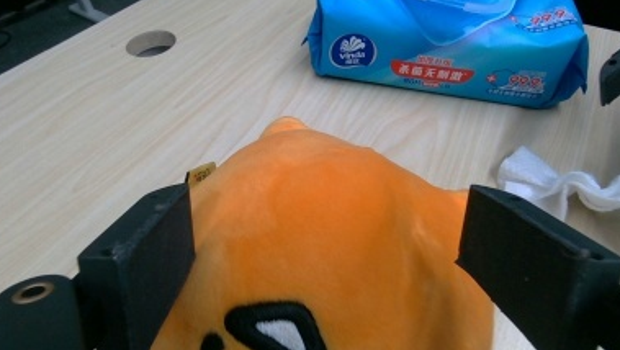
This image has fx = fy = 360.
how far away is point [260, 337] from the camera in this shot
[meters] 0.090 m.
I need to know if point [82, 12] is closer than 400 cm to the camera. Yes.
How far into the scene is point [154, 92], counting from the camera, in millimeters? 302 mm.
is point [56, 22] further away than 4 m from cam No.
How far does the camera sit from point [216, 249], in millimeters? 102 mm.
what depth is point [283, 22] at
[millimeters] 374 mm.
